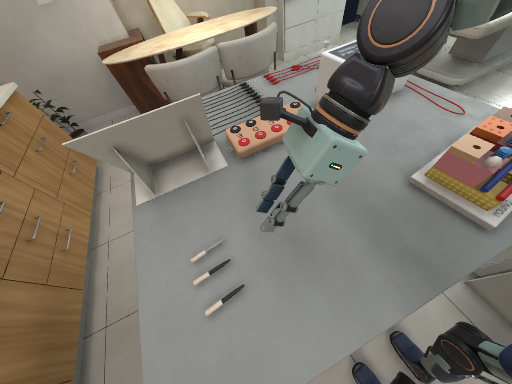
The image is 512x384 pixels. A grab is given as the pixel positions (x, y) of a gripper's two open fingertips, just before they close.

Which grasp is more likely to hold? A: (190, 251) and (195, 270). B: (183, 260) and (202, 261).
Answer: A

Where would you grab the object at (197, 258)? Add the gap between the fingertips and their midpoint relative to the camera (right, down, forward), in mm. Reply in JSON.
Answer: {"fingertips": [[197, 245], [207, 263]], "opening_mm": 49, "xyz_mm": [-119, 139, 405]}

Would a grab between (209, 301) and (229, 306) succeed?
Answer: No

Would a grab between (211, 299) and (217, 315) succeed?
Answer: Yes

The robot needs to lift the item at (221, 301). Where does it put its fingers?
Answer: [[214, 294], [224, 314]]

